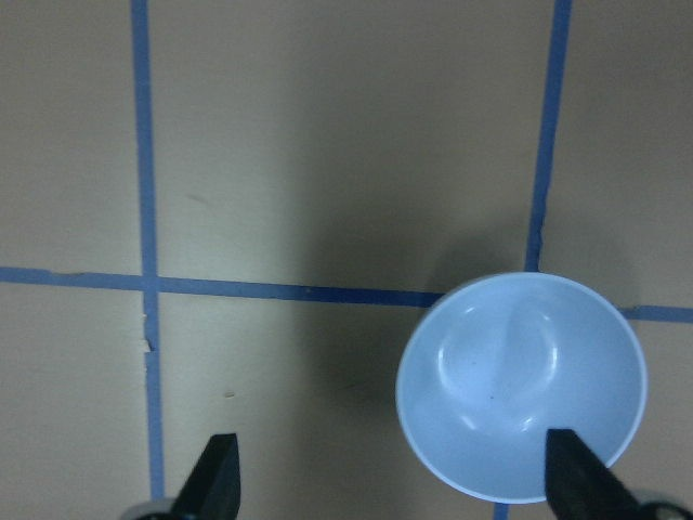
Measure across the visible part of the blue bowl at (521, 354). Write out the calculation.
Actual size ≈ 13.2 cm
Edges: (408, 441), (629, 327)
Size in pixels = sqrt((629 - 408)^2 + (441 - 327)^2) = 249 px
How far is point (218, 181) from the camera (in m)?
0.308
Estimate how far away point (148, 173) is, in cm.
30.8
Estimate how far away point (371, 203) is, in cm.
30.9
